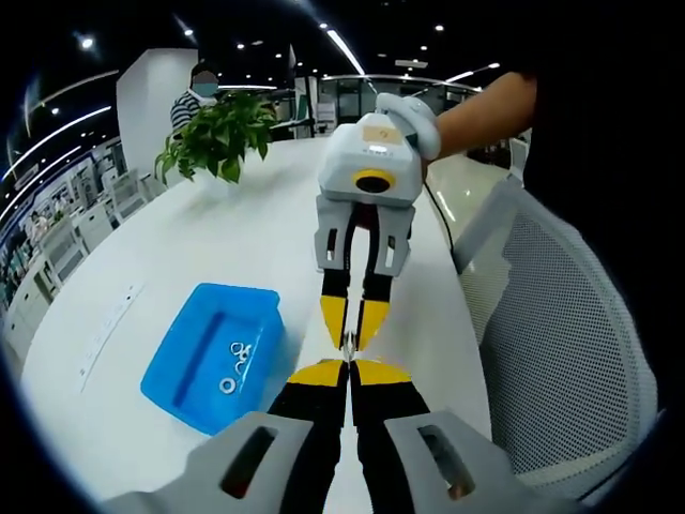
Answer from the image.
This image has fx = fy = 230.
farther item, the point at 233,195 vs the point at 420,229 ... the point at 233,195
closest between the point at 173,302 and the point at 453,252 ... the point at 173,302
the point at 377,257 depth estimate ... 18.4 centimetres
